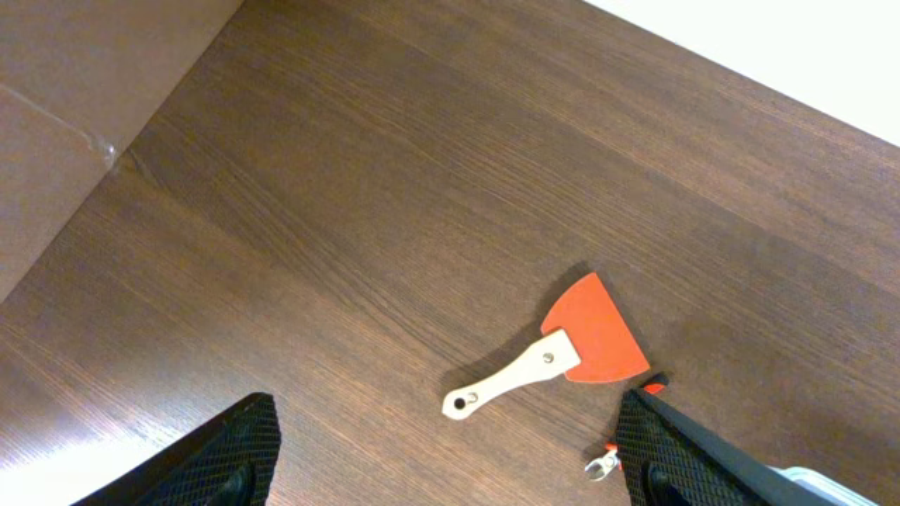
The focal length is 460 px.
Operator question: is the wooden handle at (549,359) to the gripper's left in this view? no
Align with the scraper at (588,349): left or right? right
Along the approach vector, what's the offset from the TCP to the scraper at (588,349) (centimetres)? 26 centimetres
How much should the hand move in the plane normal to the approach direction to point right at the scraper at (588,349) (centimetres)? right: 12 centimetres; down: 19 centimetres
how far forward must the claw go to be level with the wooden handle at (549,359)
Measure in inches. 10 inches
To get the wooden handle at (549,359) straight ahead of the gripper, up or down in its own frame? down
